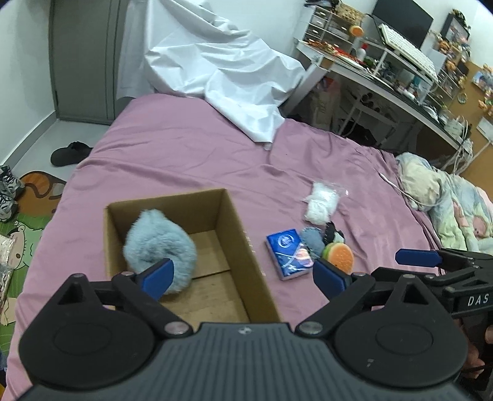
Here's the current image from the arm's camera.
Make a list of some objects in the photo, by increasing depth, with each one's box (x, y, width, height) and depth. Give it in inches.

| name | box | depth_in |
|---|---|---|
| light blue plush toy | [123, 209, 74, 85] | 9.3 |
| cardboard box | [104, 189, 176, 140] | 12.3 |
| blue and white box | [267, 229, 46, 51] | 13.1 |
| small black object | [322, 222, 22, 24] | 14.7 |
| grey-blue fuzzy ball | [299, 227, 26, 30] | 14.8 |
| white plastic-wrapped item | [304, 182, 44, 43] | 17.0 |
| white plastic sheet | [117, 0, 187, 143] | 23.9 |
| small black object | [51, 142, 42, 25] | 36.1 |

